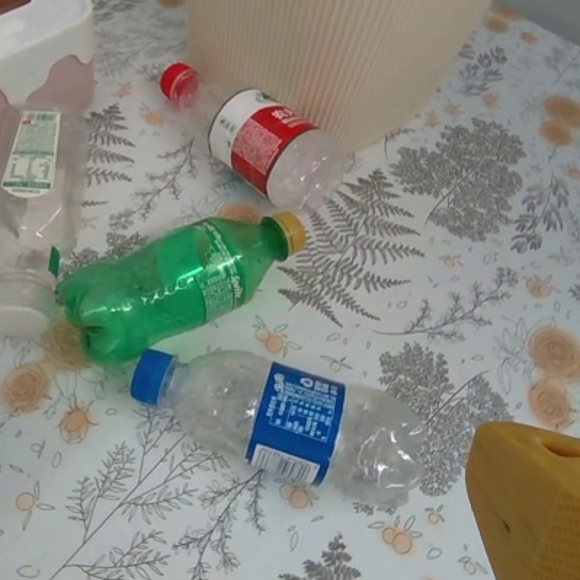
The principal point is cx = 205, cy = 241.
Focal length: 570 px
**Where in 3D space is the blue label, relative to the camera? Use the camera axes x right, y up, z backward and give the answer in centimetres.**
(4.6, -9.2, -29.0)

